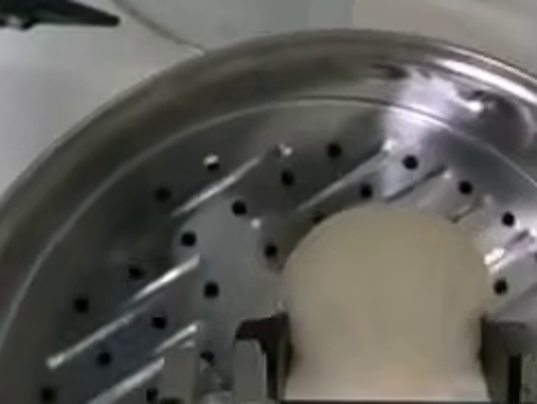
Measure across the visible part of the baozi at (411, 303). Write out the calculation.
Physical size ≈ 6.2 cm
Edges: (287, 303), (487, 303)
Size in pixels = 487 − 287 = 200 px
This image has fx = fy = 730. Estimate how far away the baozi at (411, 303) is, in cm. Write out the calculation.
Depth = focal length × physical size ÷ size in pixels = 730 × 6.2 ÷ 200 = 22.6 cm
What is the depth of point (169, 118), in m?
0.251
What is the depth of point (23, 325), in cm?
24.6
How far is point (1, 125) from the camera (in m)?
0.435
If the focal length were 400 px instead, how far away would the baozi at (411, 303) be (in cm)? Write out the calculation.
Depth = focal length × physical size ÷ size in pixels = 400 × 6.2 ÷ 200 = 12.4 cm
